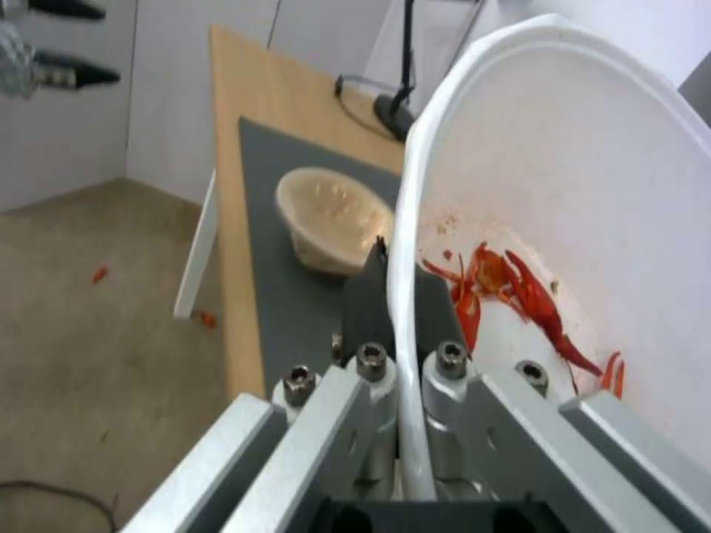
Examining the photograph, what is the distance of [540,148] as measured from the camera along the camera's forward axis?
18.9 cm

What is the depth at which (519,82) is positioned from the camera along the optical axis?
16.4 centimetres

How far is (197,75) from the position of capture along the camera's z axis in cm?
124.5

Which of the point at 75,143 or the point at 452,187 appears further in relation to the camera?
the point at 75,143

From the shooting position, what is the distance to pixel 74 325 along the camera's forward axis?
3.419 ft

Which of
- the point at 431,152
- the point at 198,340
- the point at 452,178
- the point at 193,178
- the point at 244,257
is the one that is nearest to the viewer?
the point at 431,152

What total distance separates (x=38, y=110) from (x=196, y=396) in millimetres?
799

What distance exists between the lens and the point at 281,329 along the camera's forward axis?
1.543ft

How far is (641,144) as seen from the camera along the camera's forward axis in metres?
0.178

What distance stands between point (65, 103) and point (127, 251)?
38.8 cm

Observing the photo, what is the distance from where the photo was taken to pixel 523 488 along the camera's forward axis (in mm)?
68

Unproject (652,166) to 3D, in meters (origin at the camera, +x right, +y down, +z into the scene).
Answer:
(0.150, -0.038, 0.179)

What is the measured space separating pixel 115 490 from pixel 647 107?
1134mm

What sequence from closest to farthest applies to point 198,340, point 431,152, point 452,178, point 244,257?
point 431,152
point 452,178
point 244,257
point 198,340

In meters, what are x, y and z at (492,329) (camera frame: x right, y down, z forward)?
(0.074, 0.026, 0.193)

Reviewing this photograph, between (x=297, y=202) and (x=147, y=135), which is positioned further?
(x=147, y=135)

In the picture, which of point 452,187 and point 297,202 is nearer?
point 452,187

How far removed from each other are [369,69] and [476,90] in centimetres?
139.5

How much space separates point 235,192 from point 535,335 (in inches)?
19.12

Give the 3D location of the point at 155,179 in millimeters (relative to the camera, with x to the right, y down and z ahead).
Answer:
(-806, -263, 1431)

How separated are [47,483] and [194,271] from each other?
0.516 metres

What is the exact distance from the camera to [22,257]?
1.078 metres

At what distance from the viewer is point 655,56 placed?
657 mm
